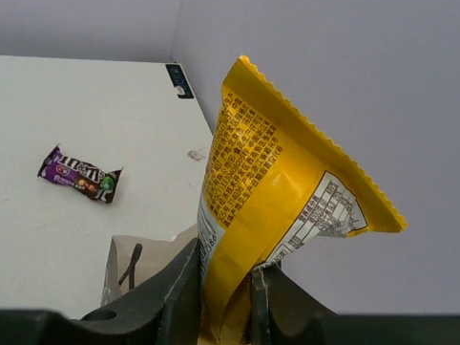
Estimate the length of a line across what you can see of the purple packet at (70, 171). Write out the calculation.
Physical size: about 10.8 cm
Opposite edges: (44, 161), (115, 188)
Size in pixels = sqrt((115 - 44)^2 + (188 - 161)^2) = 76 px
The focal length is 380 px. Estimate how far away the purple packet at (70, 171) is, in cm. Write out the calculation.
Depth = focal length * physical size / size in pixels = 380 * 10.8 / 76 = 54.0 cm
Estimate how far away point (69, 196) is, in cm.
55.3
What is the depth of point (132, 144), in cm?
65.0
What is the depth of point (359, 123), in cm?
42.5
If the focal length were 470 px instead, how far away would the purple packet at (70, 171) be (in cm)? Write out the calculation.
Depth = focal length * physical size / size in pixels = 470 * 10.8 / 76 = 66.8 cm
